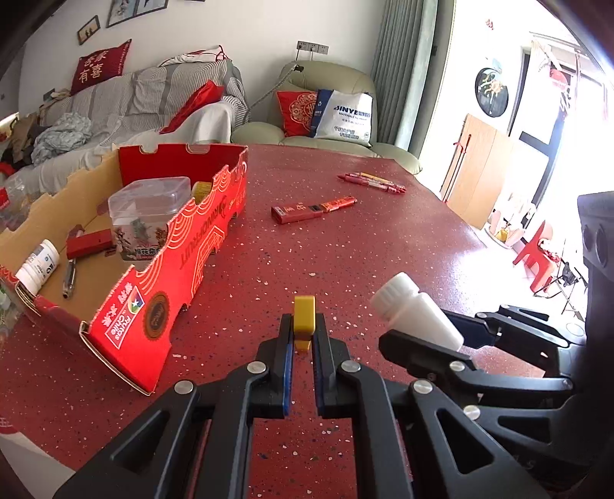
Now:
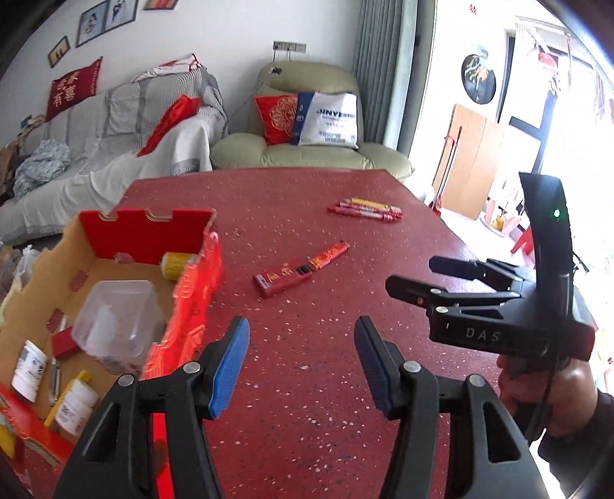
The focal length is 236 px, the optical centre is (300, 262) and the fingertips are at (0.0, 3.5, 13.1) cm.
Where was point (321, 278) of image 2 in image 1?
[330, 218]
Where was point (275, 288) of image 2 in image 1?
[290, 217]
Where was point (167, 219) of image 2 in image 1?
[204, 152]
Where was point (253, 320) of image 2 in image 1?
[268, 236]
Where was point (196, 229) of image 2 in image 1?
[229, 160]
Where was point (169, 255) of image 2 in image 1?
[199, 183]
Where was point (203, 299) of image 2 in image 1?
[229, 209]
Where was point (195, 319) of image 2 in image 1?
[220, 219]
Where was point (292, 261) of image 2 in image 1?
[306, 202]
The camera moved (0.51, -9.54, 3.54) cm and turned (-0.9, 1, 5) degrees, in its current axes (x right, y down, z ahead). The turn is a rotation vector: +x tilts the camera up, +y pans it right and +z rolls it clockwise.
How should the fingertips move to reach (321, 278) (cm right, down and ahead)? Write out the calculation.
Match in image 1: (330, 218)
Lens distortion: small
With the camera's turn undone = (330, 218) rotated by (0.9, -1, -5) degrees = (322, 212)
Disparity in y = 212 − 278 = -66 px
Pixels from centre = 212 − 262 = -50 px
Depth = (focal length × move down − pixels from centre × move ahead) ÷ disparity = (236 × (-9.54) − (-50) × 3.54) ÷ (-66) = (-2251.44 − (-177)) ÷ (-66) = -2074.44 ÷ (-66) = 31.4 cm
Right of the camera = (x − centre x) × depth ÷ focal length = (321 − 300) × 31.4 ÷ 236 = 2.8 cm
Down from the camera = (y − centre y) × depth ÷ focal length = (278 − 262) × 31.4 ÷ 236 = 2.1 cm
From the fingertips = (right, down, depth) − fingertips = (2.8, 2.1, 31.4) − (0.0, 3.5, 13.1) = (2.8, -1.4, 18.3) cm
Between the fingers? no
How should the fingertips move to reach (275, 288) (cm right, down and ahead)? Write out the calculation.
Match in image 1: (290, 217)
Lens distortion: small
With the camera's turn undone = (290, 217) rotated by (0.9, -1, -5) degrees = (282, 214)
Disparity in y = 214 − 288 = -74 px
Pixels from centre = 214 − 262 = -48 px
Depth = (focal length × move down − pixels from centre × move ahead) ÷ disparity = (236 × (-9.54) − (-48) × 3.54) ÷ (-74) = (-2251.44 − (-169.92)) ÷ (-74) = -2081.52 ÷ (-74) = 28.1 cm
Right of the camera = (x − centre x) × depth ÷ focal length = (275 − 300) × 28.1 ÷ 236 = -3.0 cm
Down from the camera = (y − centre y) × depth ÷ focal length = (288 − 262) × 28.1 ÷ 236 = 3.1 cm
From the fingertips = (right, down, depth) − fingertips = (-3.0, 3.1, 28.1) − (0.0, 3.5, 13.1) = (-3.0, -0.4, 15.0) cm
Between the fingers? no
